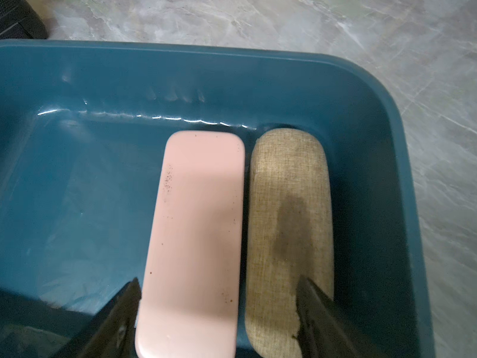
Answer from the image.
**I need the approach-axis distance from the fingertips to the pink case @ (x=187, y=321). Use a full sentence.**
The fingertips would come level with the pink case @ (x=187, y=321) after a forward move of 19 millimeters.

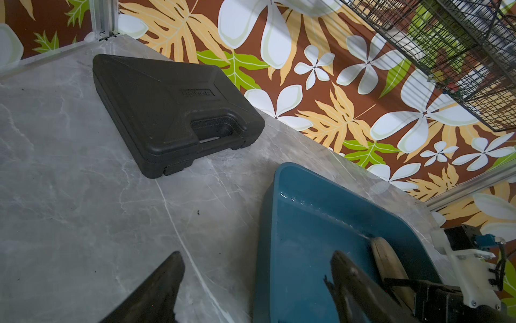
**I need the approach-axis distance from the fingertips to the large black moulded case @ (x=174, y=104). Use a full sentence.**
The fingertips would come level with the large black moulded case @ (x=174, y=104) after a forward move of 213 millimeters.

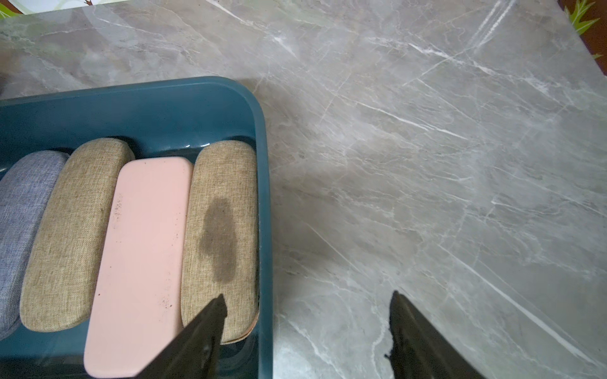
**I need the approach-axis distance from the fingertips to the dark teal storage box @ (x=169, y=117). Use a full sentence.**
The fingertips would come level with the dark teal storage box @ (x=169, y=117) after a forward move of 150 millimeters.

